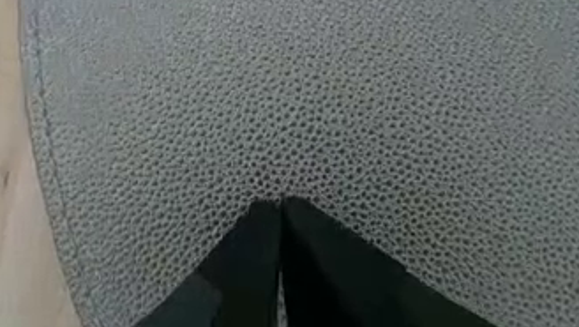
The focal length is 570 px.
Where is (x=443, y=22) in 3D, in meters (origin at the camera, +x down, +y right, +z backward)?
(-0.027, 0.029, -0.112)

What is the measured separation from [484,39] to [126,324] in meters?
0.089

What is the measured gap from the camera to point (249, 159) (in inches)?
4.37

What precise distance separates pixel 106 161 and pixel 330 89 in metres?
0.046

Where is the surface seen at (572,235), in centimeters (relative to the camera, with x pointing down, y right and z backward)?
(1.4, 5.3, -11.6)

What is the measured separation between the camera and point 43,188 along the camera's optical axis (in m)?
0.110

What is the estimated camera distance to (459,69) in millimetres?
113

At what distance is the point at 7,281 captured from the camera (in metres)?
0.111

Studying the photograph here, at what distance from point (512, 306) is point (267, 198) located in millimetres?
51

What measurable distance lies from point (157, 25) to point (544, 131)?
0.253ft

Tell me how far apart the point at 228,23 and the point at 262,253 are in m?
0.050

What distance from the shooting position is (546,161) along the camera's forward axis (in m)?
0.115

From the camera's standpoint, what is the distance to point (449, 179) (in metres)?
0.114

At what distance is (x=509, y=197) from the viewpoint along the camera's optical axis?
0.115 meters

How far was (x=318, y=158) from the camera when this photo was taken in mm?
112

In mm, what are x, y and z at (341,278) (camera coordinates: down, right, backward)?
(14, 6, -74)

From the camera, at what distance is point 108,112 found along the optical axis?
0.109 m
